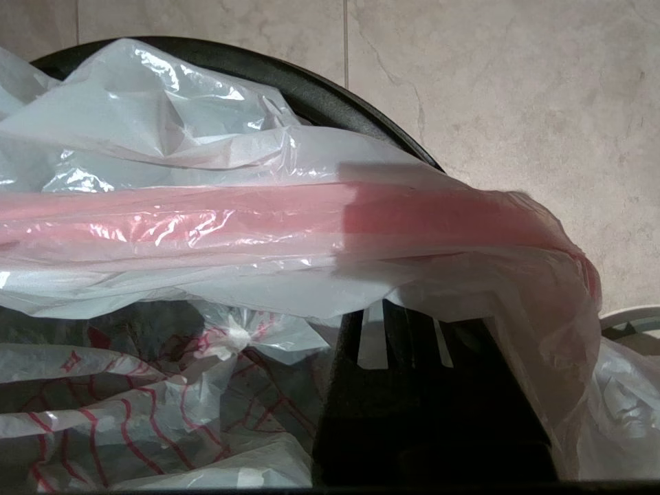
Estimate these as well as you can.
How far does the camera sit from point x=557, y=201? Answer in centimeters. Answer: I'd estimate 34.6 centimeters.
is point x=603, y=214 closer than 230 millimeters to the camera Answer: No.
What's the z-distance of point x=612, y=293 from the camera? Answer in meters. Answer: Its depth is about 0.336 meters.
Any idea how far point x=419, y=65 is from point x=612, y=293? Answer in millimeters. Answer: ~248 millimeters
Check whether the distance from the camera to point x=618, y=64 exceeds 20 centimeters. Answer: Yes.
